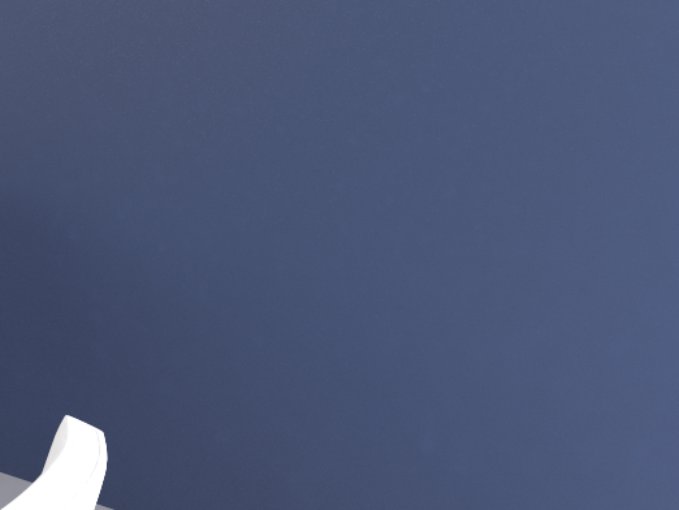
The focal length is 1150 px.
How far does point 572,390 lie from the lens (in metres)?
2.48

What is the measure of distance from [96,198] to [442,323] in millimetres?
890

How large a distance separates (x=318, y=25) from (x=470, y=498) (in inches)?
43.2

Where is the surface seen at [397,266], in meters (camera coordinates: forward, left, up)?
(2.56, -0.13, -0.02)

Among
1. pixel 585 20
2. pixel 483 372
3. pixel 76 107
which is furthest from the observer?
pixel 76 107

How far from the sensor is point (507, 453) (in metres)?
2.55

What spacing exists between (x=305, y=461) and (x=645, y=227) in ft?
3.08

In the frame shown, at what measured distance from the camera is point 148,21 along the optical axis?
8.66 ft

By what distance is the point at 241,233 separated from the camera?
105 inches

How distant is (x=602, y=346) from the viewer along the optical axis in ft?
8.02

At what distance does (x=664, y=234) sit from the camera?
2.37 m

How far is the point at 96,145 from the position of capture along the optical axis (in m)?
2.74

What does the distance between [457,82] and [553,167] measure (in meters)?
0.26

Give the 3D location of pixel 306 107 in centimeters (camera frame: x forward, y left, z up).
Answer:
(256, 7, 33)

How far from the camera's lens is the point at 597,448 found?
2.49 metres

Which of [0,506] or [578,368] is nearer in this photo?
[578,368]

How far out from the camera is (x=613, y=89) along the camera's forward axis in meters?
2.35

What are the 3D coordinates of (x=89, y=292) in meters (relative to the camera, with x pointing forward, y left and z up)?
(2.82, 0.62, -0.09)

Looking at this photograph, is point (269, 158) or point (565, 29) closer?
point (565, 29)

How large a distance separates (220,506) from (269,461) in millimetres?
190

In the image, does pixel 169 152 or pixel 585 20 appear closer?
pixel 585 20

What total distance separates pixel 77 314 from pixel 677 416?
4.65ft

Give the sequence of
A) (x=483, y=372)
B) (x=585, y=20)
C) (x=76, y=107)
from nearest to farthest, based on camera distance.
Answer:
(x=585, y=20) < (x=483, y=372) < (x=76, y=107)
